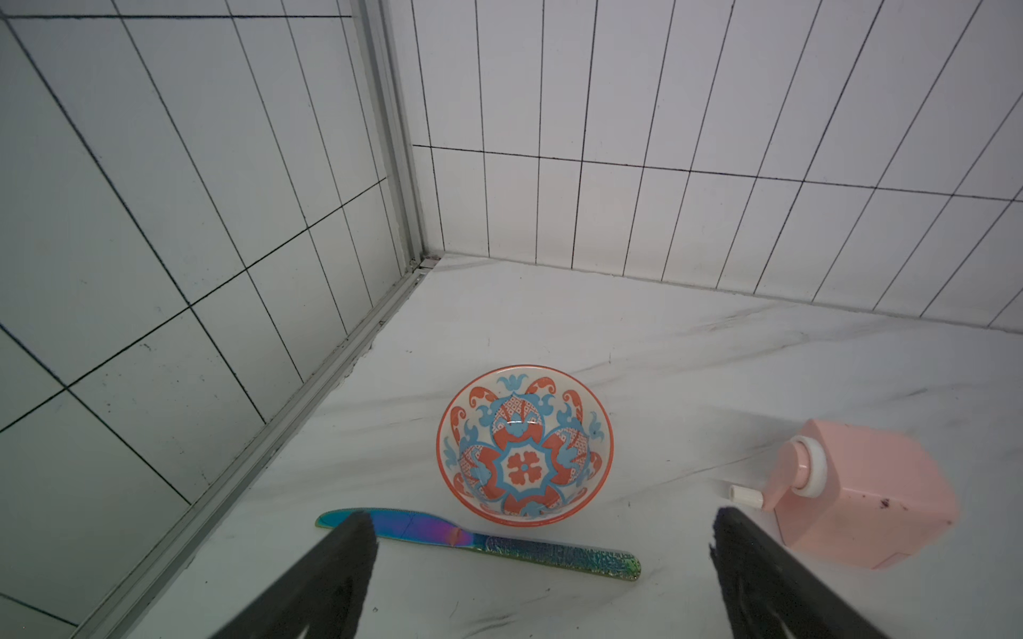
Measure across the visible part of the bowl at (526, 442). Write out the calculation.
Real size ≈ 11.9 cm
Edges: (440, 470), (608, 422)
Size in pixels = √((608 - 440)² + (470 - 422)²) = 175 px
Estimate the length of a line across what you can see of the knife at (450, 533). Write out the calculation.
Real size ≈ 21.8 cm
Edges: (326, 512), (640, 566)
Size in pixels = √((640 - 326)² + (566 - 512)²) = 319 px
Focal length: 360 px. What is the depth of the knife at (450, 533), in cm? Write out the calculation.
Distance = focal length × real size / size in pixels = 360 × 21.8 / 319 = 24.6 cm
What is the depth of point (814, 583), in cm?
6.6
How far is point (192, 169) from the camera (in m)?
0.277
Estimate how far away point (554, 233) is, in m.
0.527
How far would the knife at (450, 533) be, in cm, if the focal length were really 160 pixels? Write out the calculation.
Distance = focal length × real size / size in pixels = 160 × 21.8 / 319 = 10.9 cm
